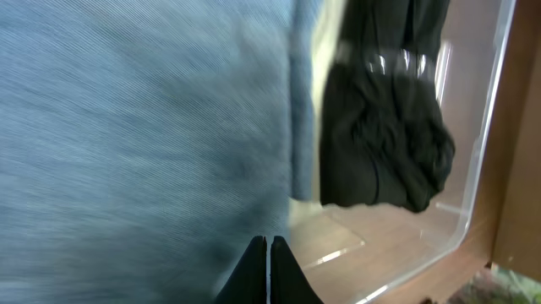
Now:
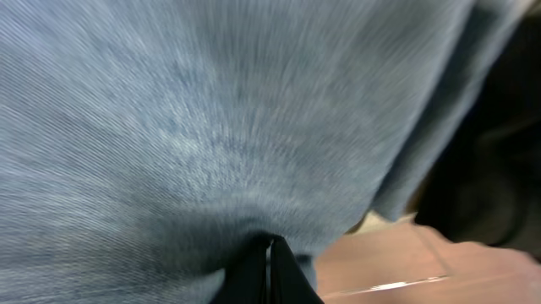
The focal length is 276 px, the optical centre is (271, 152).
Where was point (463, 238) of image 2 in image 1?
[352, 203]
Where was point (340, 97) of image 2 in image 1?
[230, 120]
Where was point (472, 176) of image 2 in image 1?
[339, 158]
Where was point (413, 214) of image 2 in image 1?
[319, 199]
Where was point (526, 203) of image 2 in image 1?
[375, 166]
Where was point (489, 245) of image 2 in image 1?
[370, 204]
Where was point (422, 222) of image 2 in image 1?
[326, 203]
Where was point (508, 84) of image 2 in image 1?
[335, 99]
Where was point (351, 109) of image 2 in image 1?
[239, 125]
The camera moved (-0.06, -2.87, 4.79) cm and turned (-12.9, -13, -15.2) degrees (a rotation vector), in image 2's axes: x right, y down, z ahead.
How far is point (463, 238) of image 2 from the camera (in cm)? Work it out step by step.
Same point in image 1: (352, 203)
Lens distortion: small
Without the rotation = (352, 203) rotated by (12.9, 13, 15.2) degrees = (413, 172)
Parallax in y = 172 - 238 = -66 px
Pixels from centre = 172 - 152 = 20 px
Depth = (focal length * move down - pixels from centre * move ahead) / parallax = (276 * (-2.87) - 20 * 4.79) / (-66) = (-792.12 - 95.8) / (-66) = -887.92 / (-66) = 13.5 cm
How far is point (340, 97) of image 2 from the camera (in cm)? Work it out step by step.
Same point in image 1: (230, 120)
Lens distortion: small
Without the rotation = (230, 120) rotated by (12.9, 13, 15.2) degrees = (311, 53)
Parallax in y = 53 - 97 = -44 px
Pixels from centre = 53 - 152 = -99 px
Depth = (focal length * move down - pixels from centre * move ahead) / parallax = (276 * (-2.87) - (-99) * 4.79) / (-44) = (-792.12 - (-474.21)) / (-44) = -317.91 / (-44) = 7.2 cm
